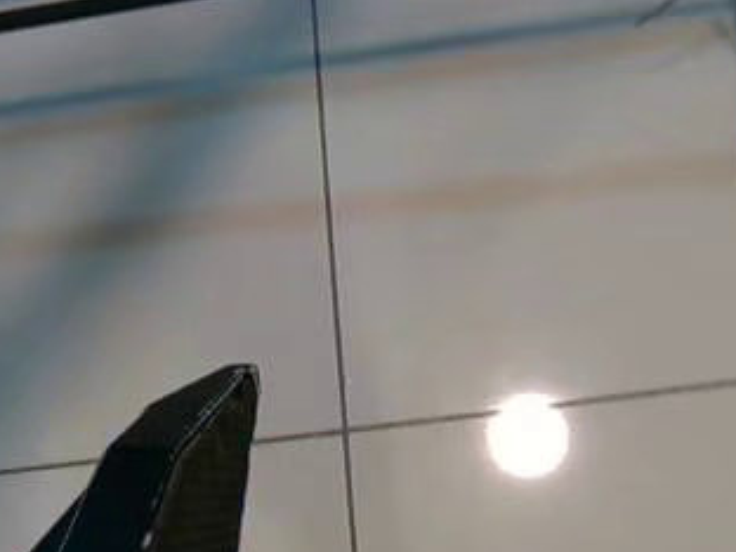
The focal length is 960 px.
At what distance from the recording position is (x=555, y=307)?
69.0 centimetres

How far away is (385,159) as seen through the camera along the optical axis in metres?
0.749

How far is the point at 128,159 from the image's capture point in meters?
0.807

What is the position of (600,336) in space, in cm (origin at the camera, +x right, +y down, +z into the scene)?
(17.0, 4.4, 67.9)

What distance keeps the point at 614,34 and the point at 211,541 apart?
714 millimetres

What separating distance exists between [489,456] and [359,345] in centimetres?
12.6

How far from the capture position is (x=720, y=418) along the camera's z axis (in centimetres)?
64.8

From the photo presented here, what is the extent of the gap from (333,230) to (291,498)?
0.670ft

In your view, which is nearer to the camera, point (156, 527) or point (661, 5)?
point (156, 527)

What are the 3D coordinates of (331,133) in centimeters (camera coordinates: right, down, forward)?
(-2.7, -11.4, 76.6)

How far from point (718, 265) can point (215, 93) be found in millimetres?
426

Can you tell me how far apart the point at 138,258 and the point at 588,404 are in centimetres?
37.3

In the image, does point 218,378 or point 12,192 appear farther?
point 12,192

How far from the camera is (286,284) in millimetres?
736

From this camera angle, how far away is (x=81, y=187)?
2.669ft

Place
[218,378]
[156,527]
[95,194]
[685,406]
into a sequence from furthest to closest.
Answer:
[95,194] > [685,406] > [218,378] > [156,527]

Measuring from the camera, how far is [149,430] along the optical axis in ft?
0.310

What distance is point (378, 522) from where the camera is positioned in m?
0.668

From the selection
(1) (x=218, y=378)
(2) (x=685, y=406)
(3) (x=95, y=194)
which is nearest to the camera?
(1) (x=218, y=378)

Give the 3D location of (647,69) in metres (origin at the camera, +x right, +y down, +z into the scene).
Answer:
(0.221, -0.163, 0.728)

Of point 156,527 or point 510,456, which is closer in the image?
point 156,527

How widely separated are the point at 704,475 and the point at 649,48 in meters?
0.333

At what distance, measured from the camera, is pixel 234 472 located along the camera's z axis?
106 mm
